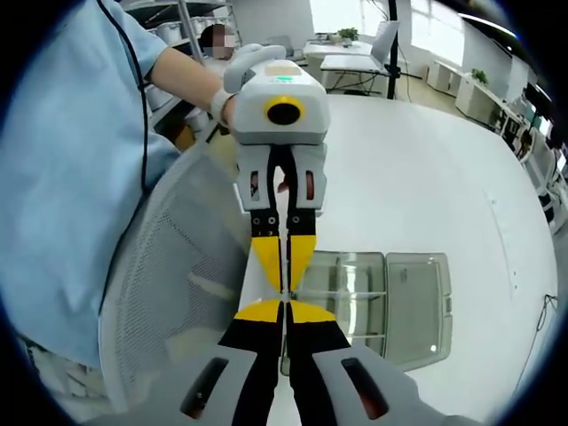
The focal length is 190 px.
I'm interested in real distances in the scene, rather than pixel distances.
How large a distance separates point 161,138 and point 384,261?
0.34 m

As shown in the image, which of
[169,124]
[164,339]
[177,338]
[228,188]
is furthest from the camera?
[169,124]

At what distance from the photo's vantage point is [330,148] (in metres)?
0.40

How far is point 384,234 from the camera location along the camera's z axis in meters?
0.27

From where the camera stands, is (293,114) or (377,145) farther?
(377,145)

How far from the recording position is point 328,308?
22.8 cm

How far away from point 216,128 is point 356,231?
2172mm

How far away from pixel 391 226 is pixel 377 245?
46 mm

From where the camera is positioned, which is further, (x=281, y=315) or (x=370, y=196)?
(x=370, y=196)

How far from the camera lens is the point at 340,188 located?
0.33 m

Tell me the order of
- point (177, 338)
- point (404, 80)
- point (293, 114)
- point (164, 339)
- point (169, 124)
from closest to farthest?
point (293, 114)
point (164, 339)
point (177, 338)
point (169, 124)
point (404, 80)

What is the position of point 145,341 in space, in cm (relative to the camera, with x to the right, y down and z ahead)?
(-16.9, 15.1, 14.2)

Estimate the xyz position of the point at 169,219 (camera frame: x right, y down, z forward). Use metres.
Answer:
(-0.157, 0.004, 0.220)

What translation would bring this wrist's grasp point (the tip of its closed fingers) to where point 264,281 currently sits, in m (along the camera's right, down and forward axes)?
(-0.033, 0.033, 0.138)

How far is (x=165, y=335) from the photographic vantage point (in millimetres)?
175

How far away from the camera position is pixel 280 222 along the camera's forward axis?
0.32m

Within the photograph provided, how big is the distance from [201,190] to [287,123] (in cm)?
19.1

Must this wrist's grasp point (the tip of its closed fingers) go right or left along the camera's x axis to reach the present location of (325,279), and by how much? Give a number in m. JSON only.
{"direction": "right", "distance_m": 0.053}

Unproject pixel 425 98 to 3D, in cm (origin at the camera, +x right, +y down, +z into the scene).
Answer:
(242.8, -205.0, 204.1)

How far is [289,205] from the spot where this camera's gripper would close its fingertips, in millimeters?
78

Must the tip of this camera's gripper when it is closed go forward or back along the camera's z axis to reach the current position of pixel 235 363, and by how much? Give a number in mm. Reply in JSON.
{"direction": "back", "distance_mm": 77}

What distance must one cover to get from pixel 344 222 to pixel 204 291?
9.97 inches

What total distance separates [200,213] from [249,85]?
213mm

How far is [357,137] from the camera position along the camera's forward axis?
16.26 inches

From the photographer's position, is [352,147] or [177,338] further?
[352,147]

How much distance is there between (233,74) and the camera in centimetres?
10.6

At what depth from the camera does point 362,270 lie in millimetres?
248
